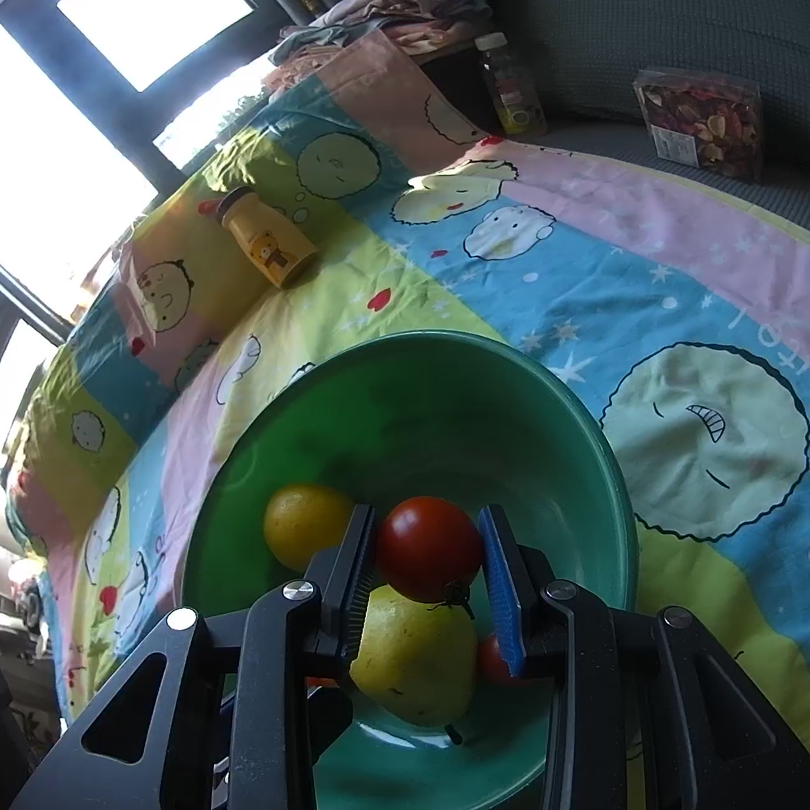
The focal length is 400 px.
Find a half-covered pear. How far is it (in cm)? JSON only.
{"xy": [415, 663], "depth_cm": 11.9}
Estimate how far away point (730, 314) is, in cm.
18.0
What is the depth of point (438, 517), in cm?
10.7
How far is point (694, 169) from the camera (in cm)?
26.6
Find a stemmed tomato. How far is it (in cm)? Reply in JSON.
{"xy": [429, 547], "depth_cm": 10.2}
